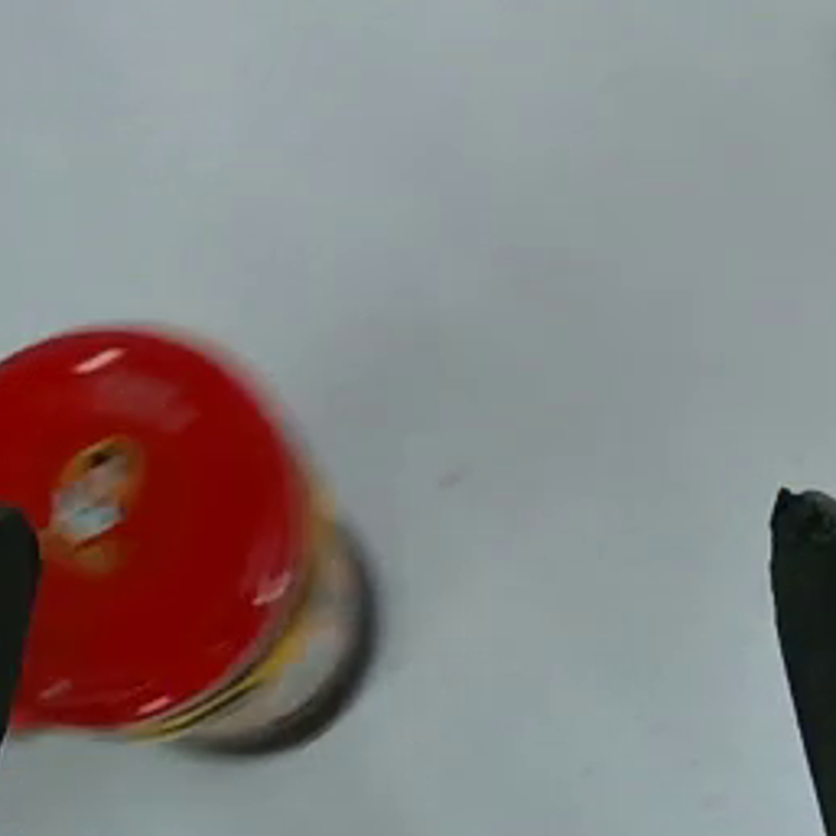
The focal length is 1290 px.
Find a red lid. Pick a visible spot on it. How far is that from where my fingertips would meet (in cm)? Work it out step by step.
Where the fingertips would meet: at (400, 527), depth: about 14.9 cm
Red lid: at (154, 473), depth: about 20.1 cm
Ahead = object depth - fingertip depth = 20.1 - 14.9 = 5.2 cm
Right of the fingertips: about -4.0 cm
Down from the fingertips: about -0.2 cm
Total distance = sqrt(ahead^2 + right^2 + down^2) = sqrt(5.2^2 + (-4.0)^2 + (-0.2)^2) = 6.6 cm
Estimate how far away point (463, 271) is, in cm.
35.5
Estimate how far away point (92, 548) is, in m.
0.20
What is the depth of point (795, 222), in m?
0.35
